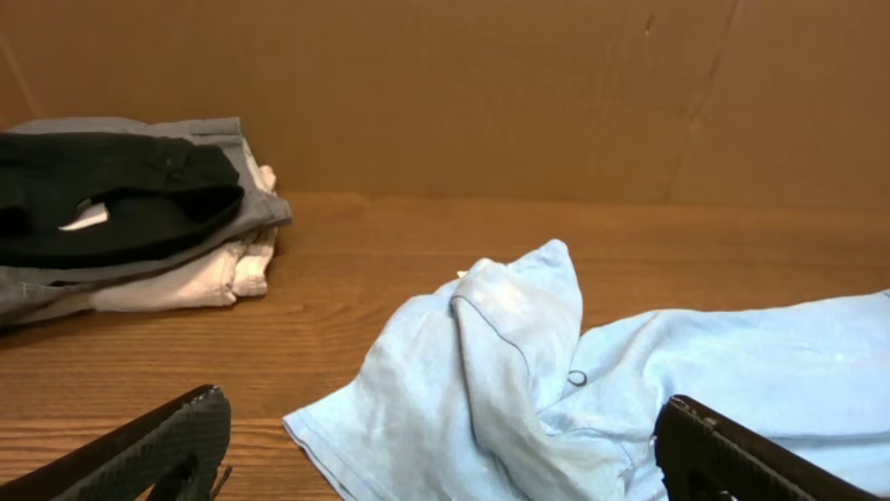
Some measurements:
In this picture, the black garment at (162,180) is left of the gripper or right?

left

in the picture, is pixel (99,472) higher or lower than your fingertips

lower

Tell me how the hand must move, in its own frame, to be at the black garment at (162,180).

left 9.4 inches, down 1.5 inches, forward 11.4 inches

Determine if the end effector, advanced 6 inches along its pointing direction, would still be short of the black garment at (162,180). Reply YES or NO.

YES

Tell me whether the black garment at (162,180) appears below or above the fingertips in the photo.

above

